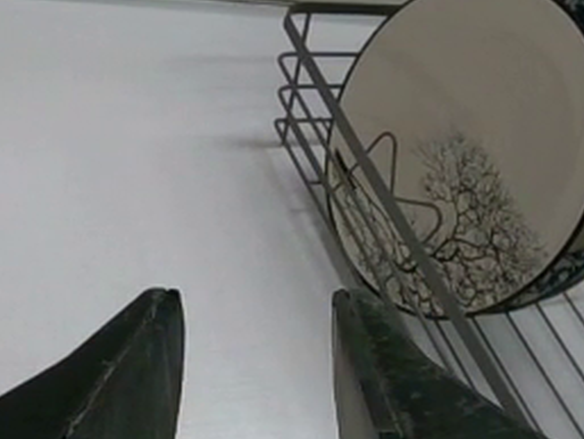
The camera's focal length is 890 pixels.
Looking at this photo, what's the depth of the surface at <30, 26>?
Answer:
65.3 cm
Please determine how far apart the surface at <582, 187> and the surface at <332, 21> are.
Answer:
38.2 cm
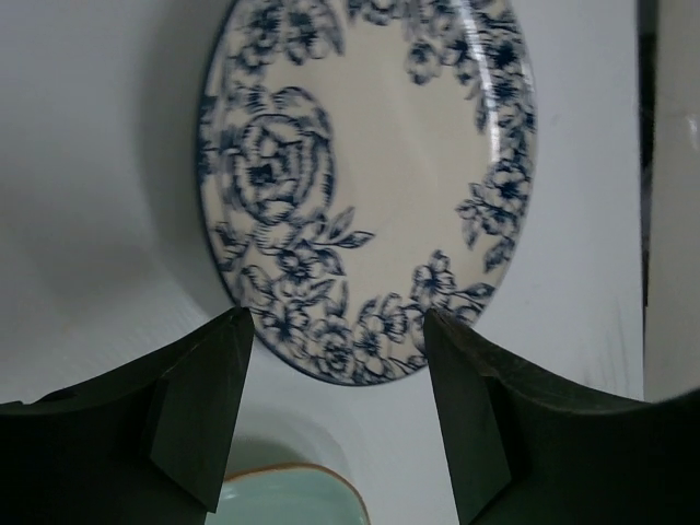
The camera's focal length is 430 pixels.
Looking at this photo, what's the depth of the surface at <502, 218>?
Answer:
27.3 cm
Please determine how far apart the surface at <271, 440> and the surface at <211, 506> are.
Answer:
10.3 cm
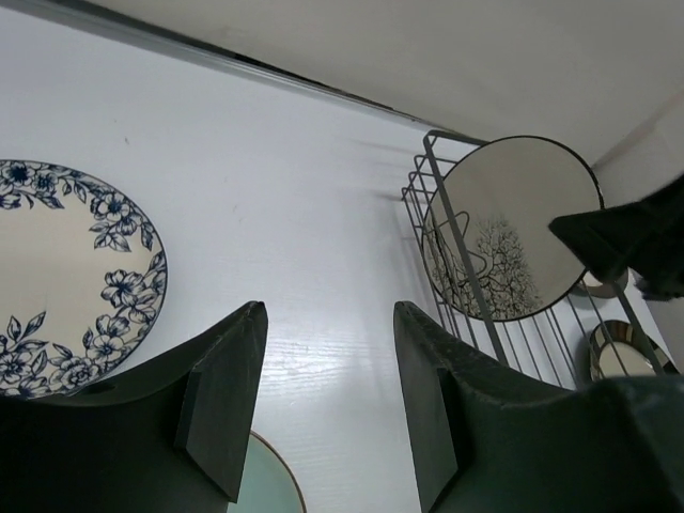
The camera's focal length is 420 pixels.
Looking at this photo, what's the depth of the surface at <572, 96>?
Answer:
73.4 cm
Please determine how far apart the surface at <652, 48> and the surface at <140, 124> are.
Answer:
77.2 cm
